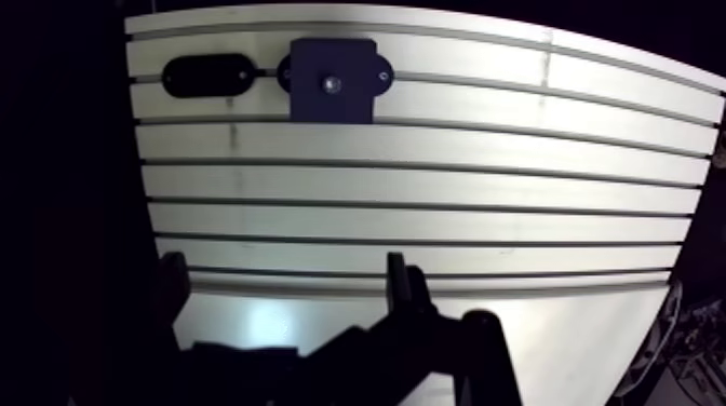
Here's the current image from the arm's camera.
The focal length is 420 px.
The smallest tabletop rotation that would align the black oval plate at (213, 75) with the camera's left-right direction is 5 deg.
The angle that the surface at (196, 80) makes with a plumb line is 83 deg.
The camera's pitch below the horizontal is 65 deg.
